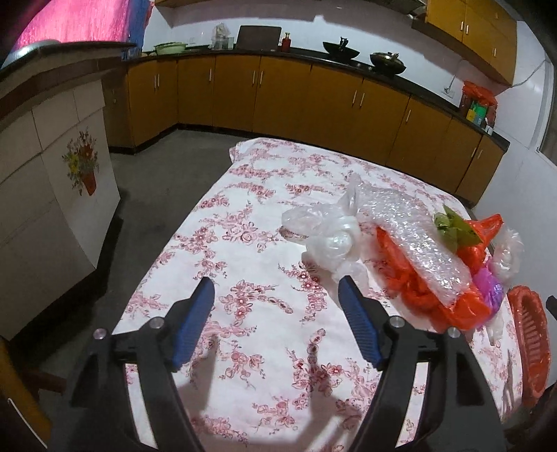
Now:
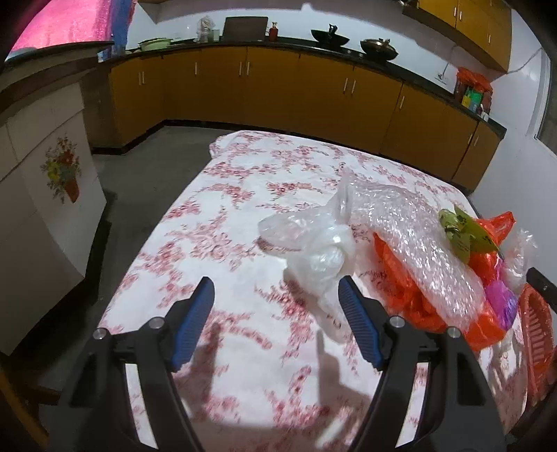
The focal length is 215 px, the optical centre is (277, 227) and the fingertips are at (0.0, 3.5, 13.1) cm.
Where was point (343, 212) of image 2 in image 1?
[351, 206]
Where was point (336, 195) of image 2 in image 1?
[345, 195]
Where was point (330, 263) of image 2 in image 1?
[342, 243]
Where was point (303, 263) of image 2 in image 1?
[320, 243]
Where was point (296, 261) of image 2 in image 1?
[314, 243]
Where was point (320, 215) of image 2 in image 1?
[332, 208]
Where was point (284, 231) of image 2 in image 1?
[302, 222]
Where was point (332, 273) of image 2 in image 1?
[343, 251]
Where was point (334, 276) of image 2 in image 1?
[344, 255]
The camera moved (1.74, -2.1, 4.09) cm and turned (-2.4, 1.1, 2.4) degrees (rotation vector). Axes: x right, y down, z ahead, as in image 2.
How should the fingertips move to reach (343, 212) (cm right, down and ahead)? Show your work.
Same point in image 1: (351, 206)
Lens distortion: small
Corrected for the turn = (351, 206) rotated by (2.4, -1.1, -2.4) degrees = (346, 194)
Shift in y = 194 − 212 = -18 px
Pixels from centre = 194 − 227 = -33 px
Depth = (focal length × move down − pixels from centre × move ahead) / shift = (215 × (-2.1) − (-33) × 4.09) / (-18) = (-451.5 − (-134.97)) / (-18) = -316.53 / (-18) = 17.6 cm
Right of the camera ≈ 5.6 cm
Down from the camera ≈ -1.2 cm
Offset = (right, down, depth) − fingertips = (5.6, -1.2, 17.6) − (0.0, 3.5, 13.1) = (5.6, -4.7, 4.5) cm
Between the fingers? no
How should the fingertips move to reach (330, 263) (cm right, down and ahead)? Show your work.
Same point in image 1: (342, 243)
Lens distortion: small
Corrected for the turn = (342, 243) rotated by (2.4, -1.1, -2.4) degrees = (338, 231)
Shift in y = 231 − 263 = -32 px
Pixels from centre = 231 − 227 = 4 px
Depth = (focal length × move down − pixels from centre × move ahead) / shift = (215 × (-2.1) − 4 × 4.09) / (-32) = (-451.5 − 16.36) / (-32) = -467.86 / (-32) = 14.6 cm
Right of the camera = (x − centre x) × depth / focal length = (330 − 277) × 14.6 / 215 = 3.6 cm
Down from the camera = (y − centre y) × depth / focal length = (263 − 227) × 14.6 / 215 = 2.4 cm
Offset = (right, down, depth) − fingertips = (3.6, 2.4, 14.6) − (0.0, 3.5, 13.1) = (3.6, -1.1, 1.5) cm
Between the fingers? no
